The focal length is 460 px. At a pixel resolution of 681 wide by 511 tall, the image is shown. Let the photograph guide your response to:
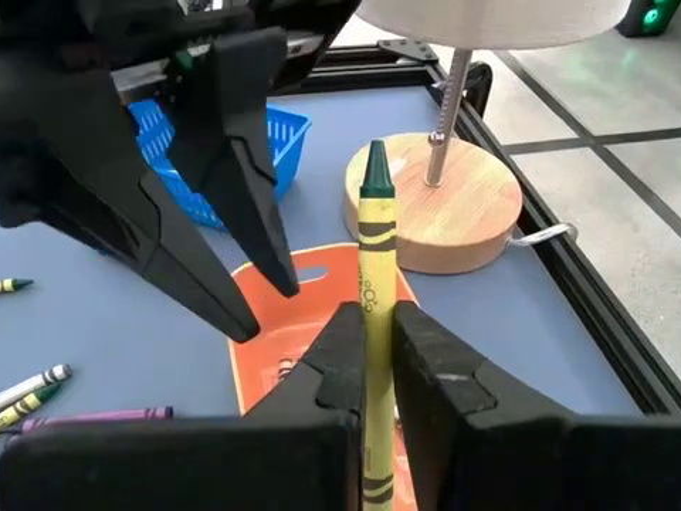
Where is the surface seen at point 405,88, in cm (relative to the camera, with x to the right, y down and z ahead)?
(7.4, -19.1, 53.1)

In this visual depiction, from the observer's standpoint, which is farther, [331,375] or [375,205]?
[375,205]

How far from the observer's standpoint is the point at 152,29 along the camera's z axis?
5.00 inches

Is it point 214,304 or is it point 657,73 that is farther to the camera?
point 657,73

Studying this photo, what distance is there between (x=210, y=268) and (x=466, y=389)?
0.078m

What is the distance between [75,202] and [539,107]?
240.1cm

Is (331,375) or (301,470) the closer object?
(301,470)

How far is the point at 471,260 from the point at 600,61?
2.825m

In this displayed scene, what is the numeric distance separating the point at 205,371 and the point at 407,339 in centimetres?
22.6

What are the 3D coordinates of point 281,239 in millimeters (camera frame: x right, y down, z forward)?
(-18, -5, 138)

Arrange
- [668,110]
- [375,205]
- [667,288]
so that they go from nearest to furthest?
[375,205]
[667,288]
[668,110]

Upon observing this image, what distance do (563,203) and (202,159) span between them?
1.777m

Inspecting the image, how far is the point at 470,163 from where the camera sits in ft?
1.257

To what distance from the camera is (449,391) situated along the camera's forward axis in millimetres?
68

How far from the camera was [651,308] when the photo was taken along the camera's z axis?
1.369 metres

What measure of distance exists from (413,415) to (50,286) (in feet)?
1.064

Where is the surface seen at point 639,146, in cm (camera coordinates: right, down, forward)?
(127.4, -46.3, 198.0)

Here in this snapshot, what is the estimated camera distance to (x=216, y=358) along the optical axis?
0.291m

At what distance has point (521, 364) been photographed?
0.296 m

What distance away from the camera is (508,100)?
2.227m

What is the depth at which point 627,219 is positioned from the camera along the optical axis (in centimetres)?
164.4

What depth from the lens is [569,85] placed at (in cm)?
235.5

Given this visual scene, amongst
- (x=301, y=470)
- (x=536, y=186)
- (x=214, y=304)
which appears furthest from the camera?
(x=536, y=186)
